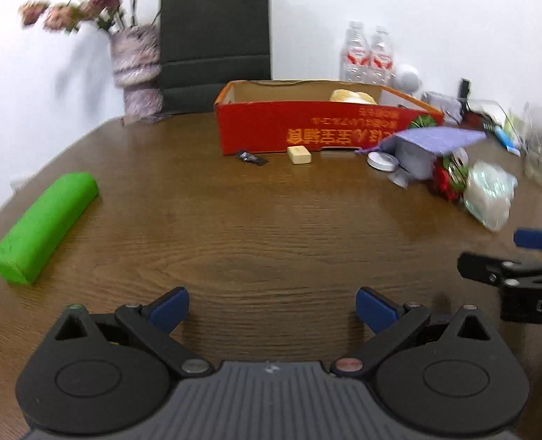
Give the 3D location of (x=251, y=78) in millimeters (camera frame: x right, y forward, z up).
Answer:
(-42, 502, 300)

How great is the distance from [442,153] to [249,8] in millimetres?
468

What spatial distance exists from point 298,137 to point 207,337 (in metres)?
0.261

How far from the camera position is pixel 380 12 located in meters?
0.469

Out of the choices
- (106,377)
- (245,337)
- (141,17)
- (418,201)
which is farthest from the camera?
(141,17)

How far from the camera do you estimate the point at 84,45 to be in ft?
1.633

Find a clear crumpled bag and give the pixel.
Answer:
(489, 196)

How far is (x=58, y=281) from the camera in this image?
0.536 feet

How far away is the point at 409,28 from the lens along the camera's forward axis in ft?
1.588

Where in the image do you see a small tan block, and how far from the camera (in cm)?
[299,154], 30.3 cm

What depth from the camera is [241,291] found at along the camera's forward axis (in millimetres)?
164

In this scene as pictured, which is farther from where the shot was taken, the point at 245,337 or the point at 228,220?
the point at 228,220

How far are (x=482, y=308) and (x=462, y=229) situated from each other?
0.094m

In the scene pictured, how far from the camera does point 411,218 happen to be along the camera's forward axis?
0.221m

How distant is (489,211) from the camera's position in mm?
184

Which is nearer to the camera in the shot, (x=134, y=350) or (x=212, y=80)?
(x=134, y=350)

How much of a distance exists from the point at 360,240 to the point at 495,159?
0.429 meters

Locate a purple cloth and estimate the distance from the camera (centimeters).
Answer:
[436,139], 23.3 centimeters

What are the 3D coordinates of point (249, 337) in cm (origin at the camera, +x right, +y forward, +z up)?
(-1.2, 13.8, -6.6)

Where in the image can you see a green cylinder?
[42, 227]

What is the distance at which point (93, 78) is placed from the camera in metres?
0.566

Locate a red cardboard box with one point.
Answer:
(310, 132)
